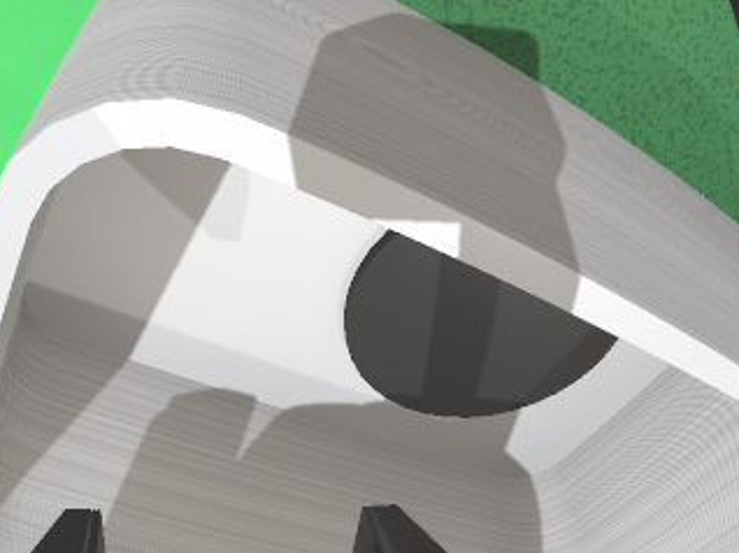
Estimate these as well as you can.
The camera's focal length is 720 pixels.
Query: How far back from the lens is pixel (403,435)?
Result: roughly 9.4 inches
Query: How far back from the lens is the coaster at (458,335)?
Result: roughly 8.1 inches
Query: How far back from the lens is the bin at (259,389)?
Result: roughly 8.5 inches
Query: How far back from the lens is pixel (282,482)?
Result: roughly 7.9 inches
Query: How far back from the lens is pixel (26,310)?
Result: roughly 7.2 inches
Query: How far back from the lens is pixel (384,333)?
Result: roughly 7.9 inches
